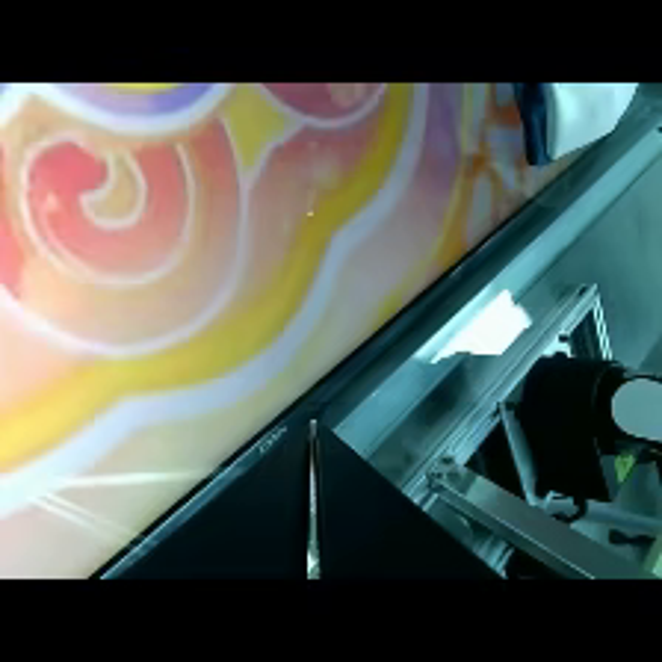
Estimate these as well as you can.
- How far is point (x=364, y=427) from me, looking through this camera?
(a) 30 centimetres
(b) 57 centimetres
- (b) 57 centimetres
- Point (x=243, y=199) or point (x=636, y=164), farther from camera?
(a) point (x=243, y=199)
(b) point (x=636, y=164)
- (b) point (x=636, y=164)
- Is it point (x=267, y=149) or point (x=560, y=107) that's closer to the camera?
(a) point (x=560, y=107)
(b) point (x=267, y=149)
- (b) point (x=267, y=149)
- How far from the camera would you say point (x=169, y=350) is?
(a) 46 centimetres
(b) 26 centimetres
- (a) 46 centimetres
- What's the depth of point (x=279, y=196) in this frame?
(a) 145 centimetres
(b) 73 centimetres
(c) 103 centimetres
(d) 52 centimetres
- (d) 52 centimetres
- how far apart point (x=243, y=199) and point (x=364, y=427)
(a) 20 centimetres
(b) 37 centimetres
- (a) 20 centimetres
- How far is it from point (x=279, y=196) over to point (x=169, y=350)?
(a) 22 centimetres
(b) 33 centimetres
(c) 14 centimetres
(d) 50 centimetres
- (c) 14 centimetres
